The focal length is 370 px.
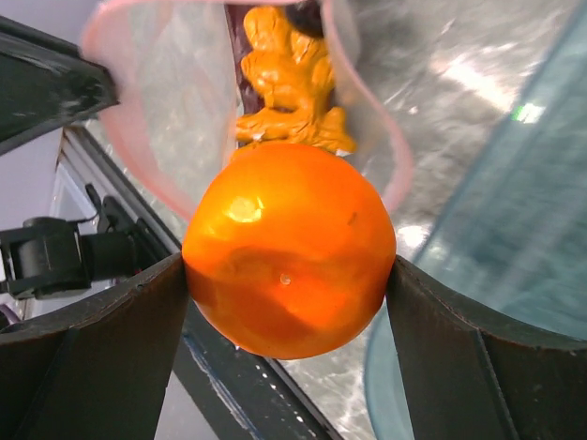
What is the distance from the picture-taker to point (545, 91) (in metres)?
0.207

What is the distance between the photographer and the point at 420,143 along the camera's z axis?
25.5 cm

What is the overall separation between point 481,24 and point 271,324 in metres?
0.224

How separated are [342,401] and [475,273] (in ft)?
0.523

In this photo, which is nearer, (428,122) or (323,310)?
(323,310)

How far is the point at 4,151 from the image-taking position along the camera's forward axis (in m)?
0.128

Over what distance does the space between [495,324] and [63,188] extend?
0.741 metres

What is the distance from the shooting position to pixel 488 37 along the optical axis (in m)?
0.223

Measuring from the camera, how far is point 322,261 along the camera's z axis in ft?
0.380

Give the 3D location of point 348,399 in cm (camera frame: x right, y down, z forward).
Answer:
(4.6, 15.0, 30.7)

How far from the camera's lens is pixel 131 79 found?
0.428 ft

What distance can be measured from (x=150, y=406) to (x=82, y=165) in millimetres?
598

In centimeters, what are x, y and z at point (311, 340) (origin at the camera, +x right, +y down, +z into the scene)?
(0.6, 4.2, 13.0)

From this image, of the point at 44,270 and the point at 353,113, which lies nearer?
the point at 353,113

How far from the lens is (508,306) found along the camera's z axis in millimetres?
226

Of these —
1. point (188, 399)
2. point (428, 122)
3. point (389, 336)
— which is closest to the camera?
point (428, 122)

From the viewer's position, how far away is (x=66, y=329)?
75 millimetres

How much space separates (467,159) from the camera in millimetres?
236

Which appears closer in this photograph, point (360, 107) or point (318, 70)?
point (318, 70)

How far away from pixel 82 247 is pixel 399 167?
372 millimetres

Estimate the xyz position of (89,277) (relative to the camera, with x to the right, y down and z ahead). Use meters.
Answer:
(-0.241, 0.067, 0.436)

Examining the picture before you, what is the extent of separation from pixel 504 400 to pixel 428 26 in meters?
0.252

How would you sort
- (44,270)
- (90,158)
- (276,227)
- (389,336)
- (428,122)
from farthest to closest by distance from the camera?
(90,158), (44,270), (389,336), (428,122), (276,227)
